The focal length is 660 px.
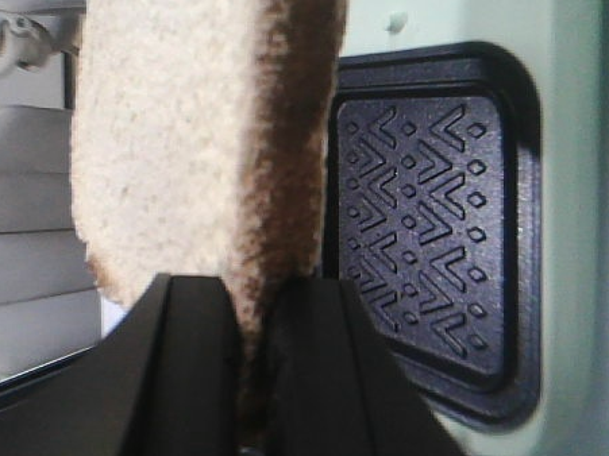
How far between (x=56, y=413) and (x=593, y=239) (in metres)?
0.210

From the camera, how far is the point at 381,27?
0.268 metres

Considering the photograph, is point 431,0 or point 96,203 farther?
point 431,0

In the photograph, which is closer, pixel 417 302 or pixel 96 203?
pixel 96 203

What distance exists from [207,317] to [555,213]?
0.154 metres

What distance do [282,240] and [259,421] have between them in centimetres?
2.9

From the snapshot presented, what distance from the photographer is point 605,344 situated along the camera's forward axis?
272 mm

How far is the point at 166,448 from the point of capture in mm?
77

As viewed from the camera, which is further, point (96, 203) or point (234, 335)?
point (96, 203)

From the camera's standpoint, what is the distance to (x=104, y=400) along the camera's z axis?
0.252 feet

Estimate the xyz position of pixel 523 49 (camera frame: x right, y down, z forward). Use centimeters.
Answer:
(7.1, -5.8, 21.8)

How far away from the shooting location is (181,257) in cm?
12.6

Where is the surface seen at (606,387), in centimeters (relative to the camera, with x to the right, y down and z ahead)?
(11.7, 6.1, 27.4)

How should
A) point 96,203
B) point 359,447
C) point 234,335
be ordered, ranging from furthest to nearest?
1. point 96,203
2. point 234,335
3. point 359,447

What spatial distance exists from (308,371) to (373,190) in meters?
0.204

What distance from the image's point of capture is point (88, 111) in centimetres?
16.7

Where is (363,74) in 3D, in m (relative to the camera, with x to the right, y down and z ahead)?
(0.025, -0.065, 0.281)

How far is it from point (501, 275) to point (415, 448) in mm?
168

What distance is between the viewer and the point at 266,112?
0.102 m

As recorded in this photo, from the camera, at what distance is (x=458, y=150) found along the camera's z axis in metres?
0.248

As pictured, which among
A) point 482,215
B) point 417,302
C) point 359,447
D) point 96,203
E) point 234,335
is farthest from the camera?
point 417,302

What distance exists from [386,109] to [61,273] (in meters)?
1.113

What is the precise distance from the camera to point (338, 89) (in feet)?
0.971
